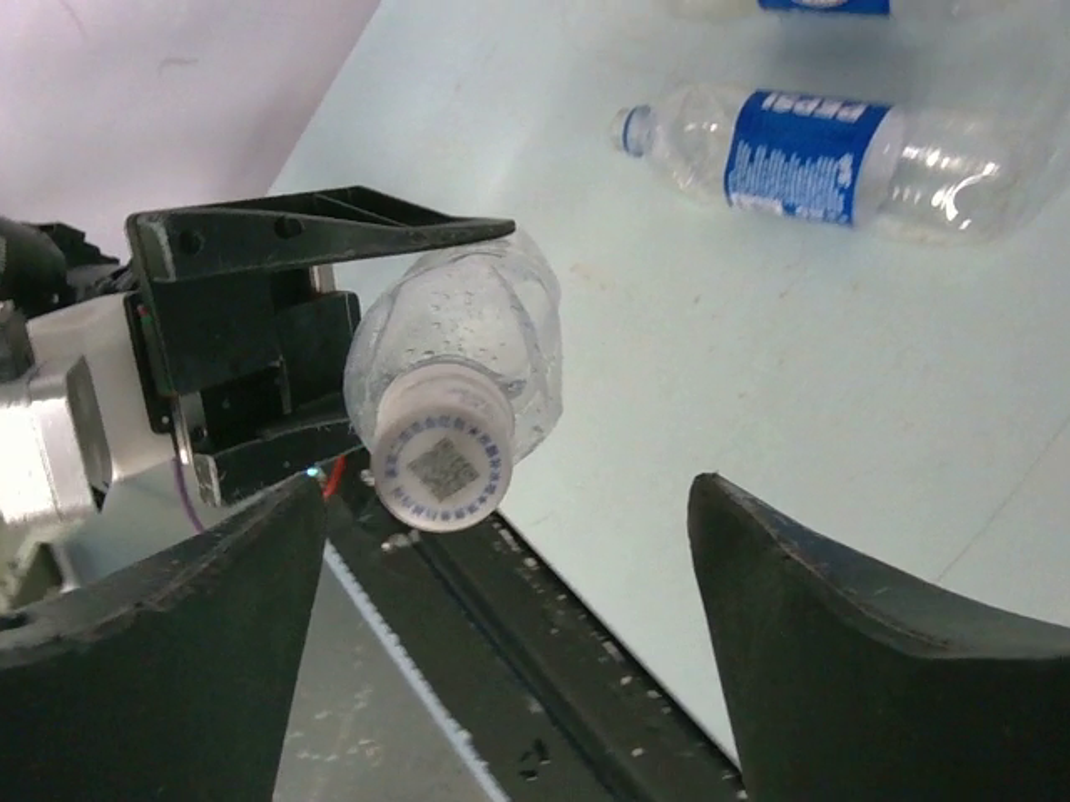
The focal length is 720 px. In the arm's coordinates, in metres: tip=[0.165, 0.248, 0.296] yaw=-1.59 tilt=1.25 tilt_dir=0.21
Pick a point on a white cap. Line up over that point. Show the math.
White cap: pixel (440, 466)
Where the gripper would land: (504, 488)
Gap right in the image ≈ -0.009 m
Gap up in the image ≈ 0.004 m
Image right, in the arm's axes = (cos(yaw), sin(yaw)) = (cos(-1.59), sin(-1.59)) = (-0.019, -1.000)
Image up, in the arm's axes = (-sin(yaw), cos(yaw)) = (1.000, -0.019)
Move = gap right * image right + gap up * image up = -0.009 * (-0.019, -1.000) + 0.004 * (1.000, -0.019) = (0.004, 0.009) m
New position = tip + move = (0.165, 0.248) + (0.004, 0.009) = (0.169, 0.257) m
Length of the move = sqrt(0.004^2 + 0.009^2) = 0.010 m
Lined up before the move (within 0.02 m)? 0.010 < 0.02, so yes
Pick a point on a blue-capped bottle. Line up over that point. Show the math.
Blue-capped bottle: pixel (912, 174)
Where the gripper would land: (504, 488)
Gap right in the image ≈ 0.075 m
Gap up in the image ≈ 0.179 m
Image right, in the arm's axes = (cos(yaw), sin(yaw)) = (cos(-1.59), sin(-1.59)) = (-0.019, -1.000)
Image up, in the arm's axes = (-sin(yaw), cos(yaw)) = (1.000, -0.019)
Move = gap right * image right + gap up * image up = 0.075 * (-0.019, -1.000) + 0.179 * (1.000, -0.019) = (0.178, -0.078) m
New position = tip + move = (0.165, 0.248) + (0.178, -0.078) = (0.343, 0.170) m
Length of the move = sqrt(0.178^2 + (-0.078)^2) = 0.194 m
Lined up before the move (within 0.02 m)? 0.194 >= 0.02, so no
